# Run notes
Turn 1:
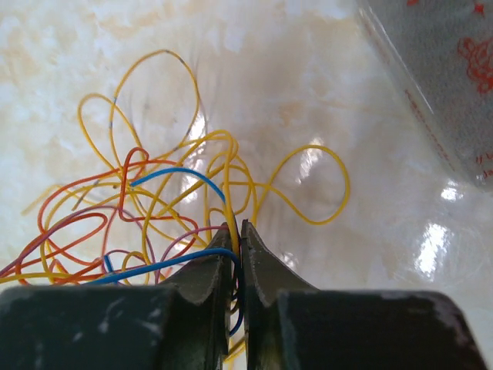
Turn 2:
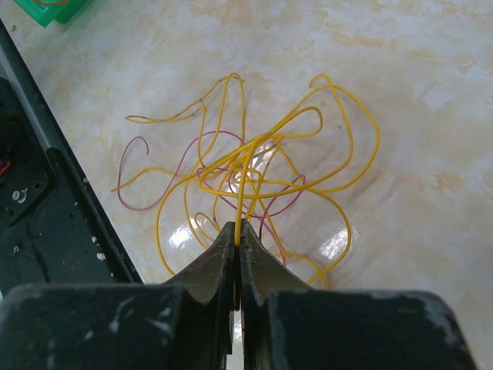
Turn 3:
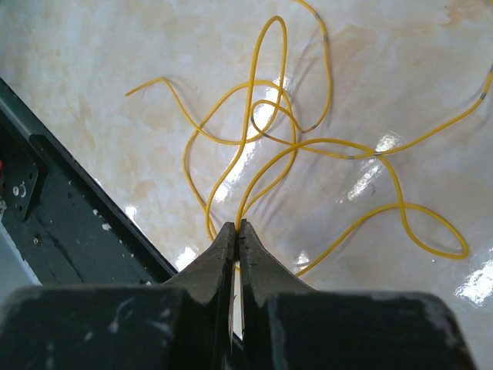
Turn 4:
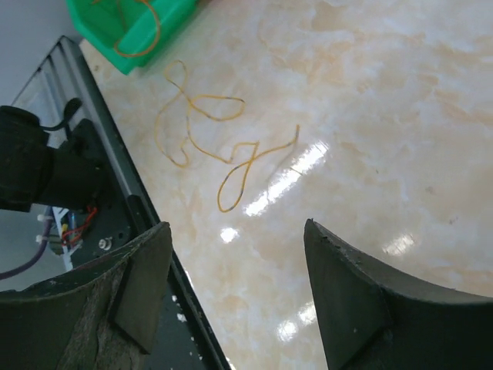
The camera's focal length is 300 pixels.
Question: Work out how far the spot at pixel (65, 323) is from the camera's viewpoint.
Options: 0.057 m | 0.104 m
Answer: 0.057 m

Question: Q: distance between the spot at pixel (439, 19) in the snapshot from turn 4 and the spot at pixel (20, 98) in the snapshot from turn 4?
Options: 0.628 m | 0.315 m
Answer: 0.628 m

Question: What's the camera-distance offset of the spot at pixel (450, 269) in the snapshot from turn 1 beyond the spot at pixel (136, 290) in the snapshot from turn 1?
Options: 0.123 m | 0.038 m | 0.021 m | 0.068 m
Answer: 0.123 m

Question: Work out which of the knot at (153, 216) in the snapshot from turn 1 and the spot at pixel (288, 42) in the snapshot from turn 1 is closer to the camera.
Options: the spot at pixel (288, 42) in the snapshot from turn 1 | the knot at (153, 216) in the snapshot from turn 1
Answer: the spot at pixel (288, 42) in the snapshot from turn 1

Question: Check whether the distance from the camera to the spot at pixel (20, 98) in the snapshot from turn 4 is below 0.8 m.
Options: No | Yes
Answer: Yes

